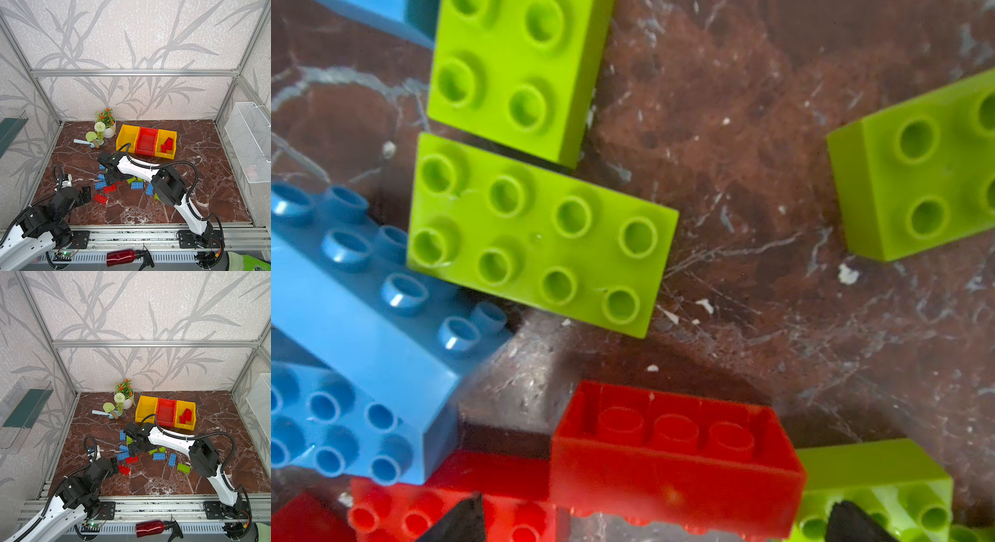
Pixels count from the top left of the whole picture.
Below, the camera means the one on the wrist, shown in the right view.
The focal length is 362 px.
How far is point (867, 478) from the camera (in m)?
0.106
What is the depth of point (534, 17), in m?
0.077
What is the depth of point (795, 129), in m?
0.098
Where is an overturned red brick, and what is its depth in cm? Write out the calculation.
Pixel: (673, 471)
Edge pixels: (550, 444), (806, 481)
Apparent size = sqrt((806 - 550)**2 + (481 - 444)**2) = 259 px
Physical size ~ 6.3 cm
Distance from the camera = focal length * physical size / apparent size = 362 * 6.3 / 259 = 8.8 cm
